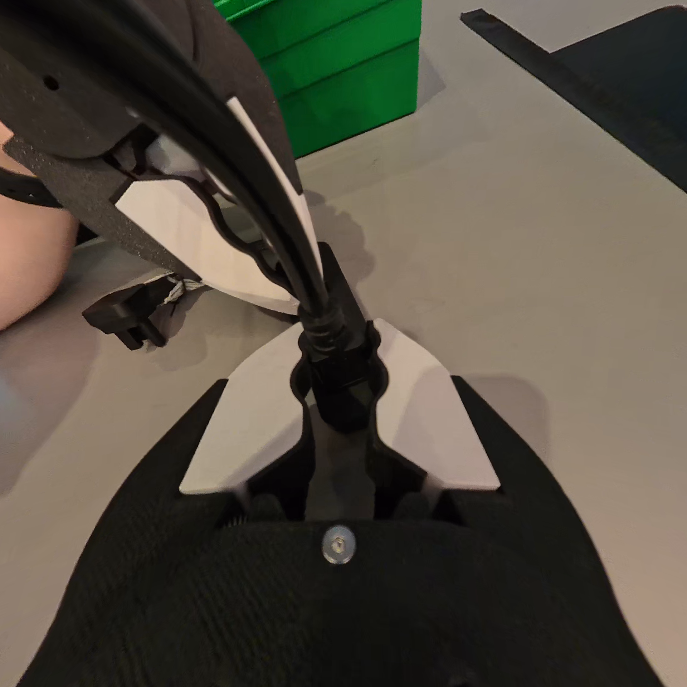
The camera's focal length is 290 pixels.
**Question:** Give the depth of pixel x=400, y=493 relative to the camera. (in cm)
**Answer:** 7.3 cm or so.

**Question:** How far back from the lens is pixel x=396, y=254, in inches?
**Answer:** 7.7 in or so.

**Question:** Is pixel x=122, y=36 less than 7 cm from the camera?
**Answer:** yes

